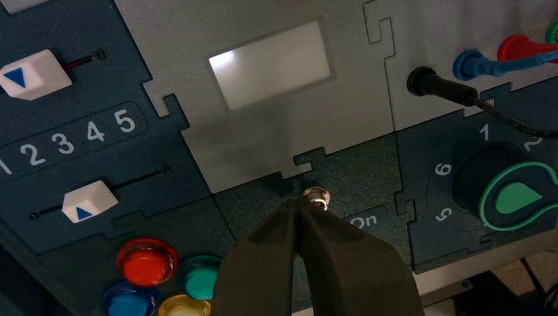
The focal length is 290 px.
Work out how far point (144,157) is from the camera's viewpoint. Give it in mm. about 134 millimeters
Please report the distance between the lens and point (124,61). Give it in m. about 0.116 meters
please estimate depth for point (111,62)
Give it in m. about 0.116 meters
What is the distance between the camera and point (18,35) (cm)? about 10.8 centimeters
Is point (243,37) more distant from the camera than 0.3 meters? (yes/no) no
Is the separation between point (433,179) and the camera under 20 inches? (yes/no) yes
